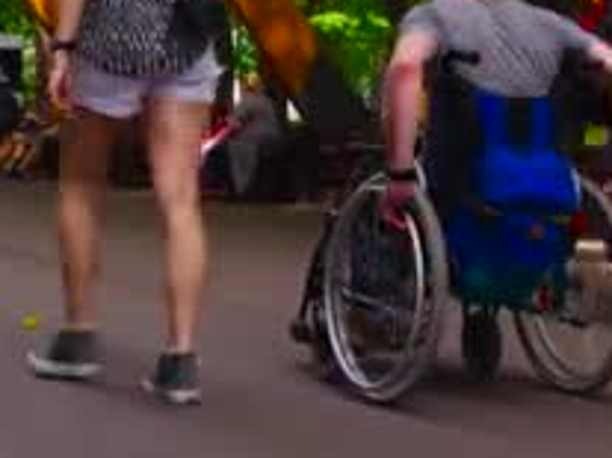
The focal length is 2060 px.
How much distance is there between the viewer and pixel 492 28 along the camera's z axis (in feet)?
21.9

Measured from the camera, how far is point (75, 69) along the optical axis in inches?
256

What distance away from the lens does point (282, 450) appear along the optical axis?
226 inches

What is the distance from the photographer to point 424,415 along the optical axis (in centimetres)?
641

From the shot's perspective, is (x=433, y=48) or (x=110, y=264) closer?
(x=433, y=48)

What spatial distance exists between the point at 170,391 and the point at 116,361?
990 millimetres

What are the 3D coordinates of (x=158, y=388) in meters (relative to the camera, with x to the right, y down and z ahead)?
(-0.46, 0.50, 6.48)

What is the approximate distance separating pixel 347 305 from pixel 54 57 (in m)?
1.30

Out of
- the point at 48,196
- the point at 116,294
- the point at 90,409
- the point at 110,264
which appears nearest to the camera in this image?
the point at 90,409

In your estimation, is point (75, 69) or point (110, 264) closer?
point (75, 69)

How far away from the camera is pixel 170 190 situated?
21.2 feet

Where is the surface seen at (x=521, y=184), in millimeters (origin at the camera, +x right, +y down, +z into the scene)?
(681, -140, 6513)

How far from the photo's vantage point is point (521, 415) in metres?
6.50

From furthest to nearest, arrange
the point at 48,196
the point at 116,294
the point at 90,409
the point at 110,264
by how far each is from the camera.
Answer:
the point at 48,196 → the point at 110,264 → the point at 116,294 → the point at 90,409

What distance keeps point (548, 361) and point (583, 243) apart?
1.95 ft

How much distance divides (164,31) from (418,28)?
0.84 metres

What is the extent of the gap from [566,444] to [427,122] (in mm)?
1334

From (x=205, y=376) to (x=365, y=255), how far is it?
782 millimetres

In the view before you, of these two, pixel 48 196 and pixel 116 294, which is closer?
pixel 116 294

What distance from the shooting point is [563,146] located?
23.1 ft

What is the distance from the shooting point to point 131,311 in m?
9.13

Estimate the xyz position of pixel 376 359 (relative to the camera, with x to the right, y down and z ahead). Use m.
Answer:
(0.23, 0.42, 6.71)

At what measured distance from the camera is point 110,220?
15.9 m
